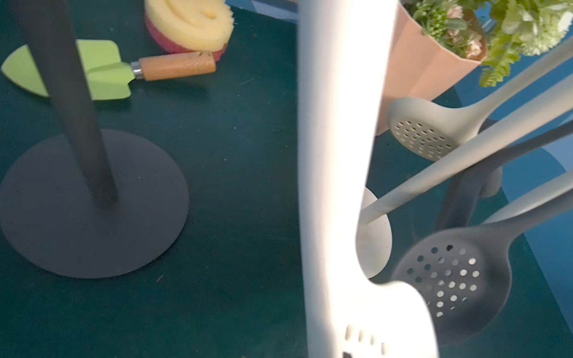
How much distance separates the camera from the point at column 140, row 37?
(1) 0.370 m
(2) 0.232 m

(1) 0.370 m

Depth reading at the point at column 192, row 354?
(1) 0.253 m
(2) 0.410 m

(1) 0.253 m

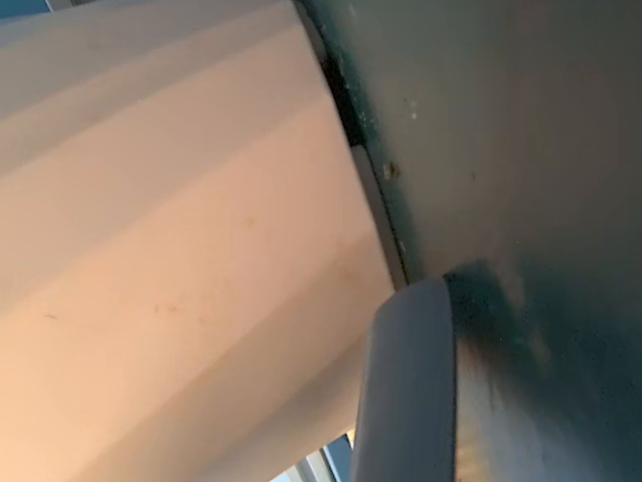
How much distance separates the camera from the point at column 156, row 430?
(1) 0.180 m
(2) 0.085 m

(1) 0.180 m

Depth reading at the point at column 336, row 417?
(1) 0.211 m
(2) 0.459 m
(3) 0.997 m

(1) 0.211 m

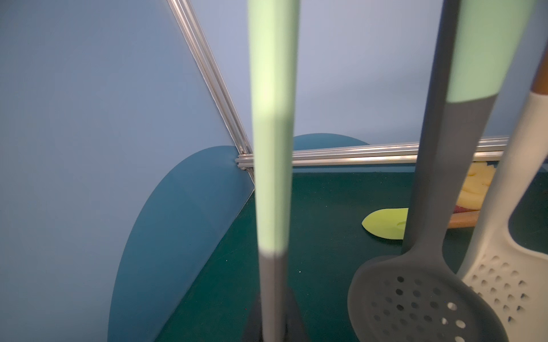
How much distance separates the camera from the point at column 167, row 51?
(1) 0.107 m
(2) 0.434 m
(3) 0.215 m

(2) 0.434 m

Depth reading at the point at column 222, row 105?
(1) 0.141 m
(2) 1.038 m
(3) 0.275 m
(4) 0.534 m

(4) 0.534 m

